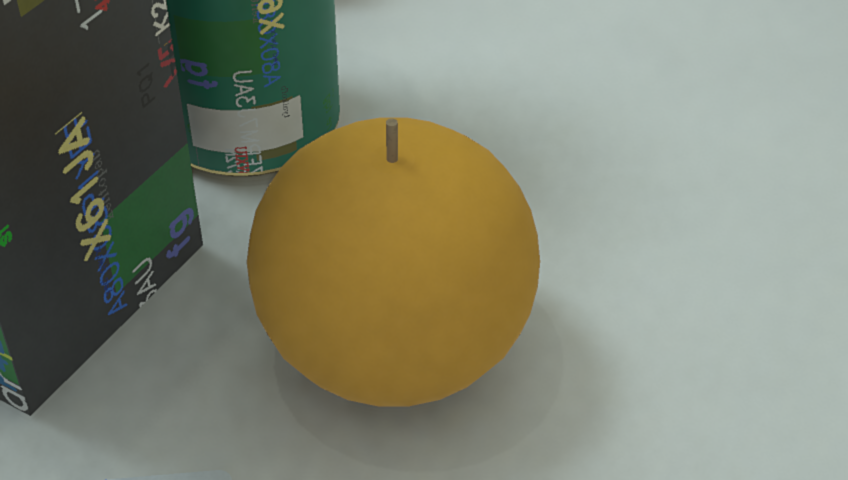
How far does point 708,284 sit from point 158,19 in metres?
0.153

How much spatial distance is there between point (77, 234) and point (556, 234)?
0.127 metres

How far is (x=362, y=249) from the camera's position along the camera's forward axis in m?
0.276

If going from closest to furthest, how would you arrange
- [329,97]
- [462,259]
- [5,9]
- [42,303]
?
1. [5,9]
2. [462,259]
3. [42,303]
4. [329,97]

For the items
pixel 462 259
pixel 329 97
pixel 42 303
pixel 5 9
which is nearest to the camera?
pixel 5 9

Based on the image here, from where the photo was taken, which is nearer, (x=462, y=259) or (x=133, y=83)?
(x=462, y=259)

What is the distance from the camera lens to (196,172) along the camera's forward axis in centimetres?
37.6

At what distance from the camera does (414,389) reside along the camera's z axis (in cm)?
29.0

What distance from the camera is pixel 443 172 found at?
285 mm

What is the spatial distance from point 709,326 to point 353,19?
0.162 m

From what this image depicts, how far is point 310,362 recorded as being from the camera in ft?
0.950

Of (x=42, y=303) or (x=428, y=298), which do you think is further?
(x=42, y=303)

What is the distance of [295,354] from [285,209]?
3.2 centimetres

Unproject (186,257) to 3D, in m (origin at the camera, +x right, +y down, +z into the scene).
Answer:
(-0.062, 0.005, 0.349)

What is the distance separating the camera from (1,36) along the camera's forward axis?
25.8 centimetres

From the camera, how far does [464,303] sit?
0.280m

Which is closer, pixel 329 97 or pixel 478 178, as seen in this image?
pixel 478 178

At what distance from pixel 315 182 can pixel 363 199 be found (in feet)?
0.043

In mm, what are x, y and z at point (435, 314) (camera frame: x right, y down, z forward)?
(2, 15, 278)

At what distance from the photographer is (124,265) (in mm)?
325

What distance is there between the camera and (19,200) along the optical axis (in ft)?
0.922

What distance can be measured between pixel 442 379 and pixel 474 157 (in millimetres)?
49

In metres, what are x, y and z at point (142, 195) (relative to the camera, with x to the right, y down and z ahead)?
(-0.068, -0.011, 0.321)
